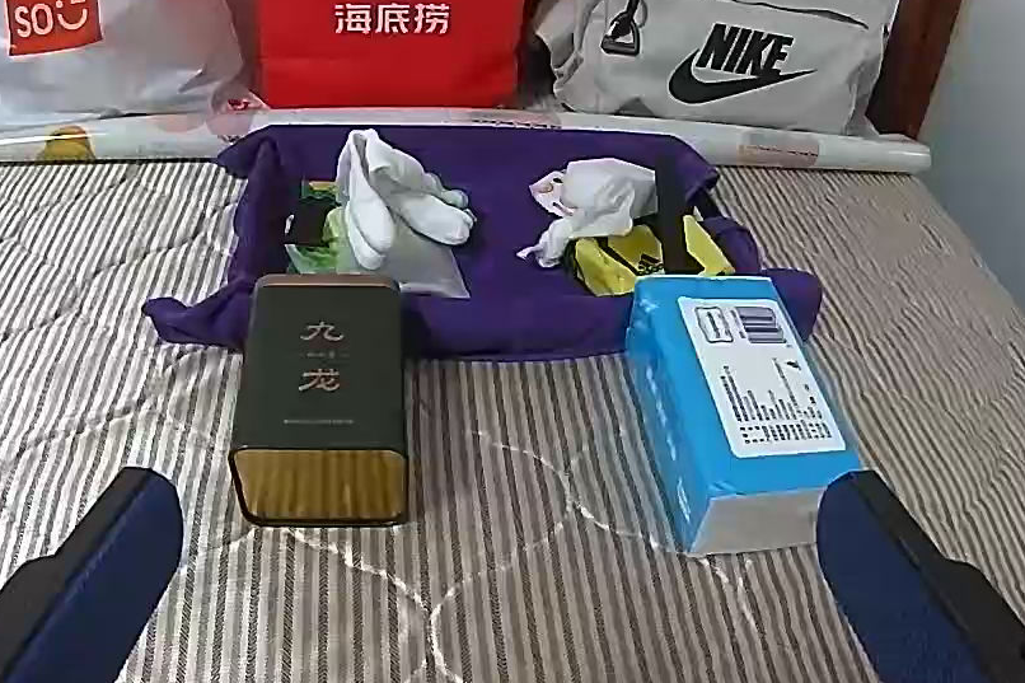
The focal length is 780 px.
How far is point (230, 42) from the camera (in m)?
0.633
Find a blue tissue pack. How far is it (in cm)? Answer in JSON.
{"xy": [736, 410], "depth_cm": 37.0}
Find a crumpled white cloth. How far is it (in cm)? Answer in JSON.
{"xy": [590, 200], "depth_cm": 52.4}
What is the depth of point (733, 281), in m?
0.452
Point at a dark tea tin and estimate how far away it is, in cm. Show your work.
Position in the image: (323, 403)
Edge pixels: (237, 401), (405, 401)
Size in the image = 405 - 237 = 168 px
Real size ≈ 7.8 cm
Distance from the camera = focal length × real size / size in the image = 780 × 7.8 / 168 = 36.2 cm
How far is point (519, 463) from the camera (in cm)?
40.8
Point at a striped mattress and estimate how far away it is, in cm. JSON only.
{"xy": [387, 645], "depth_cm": 31.6}
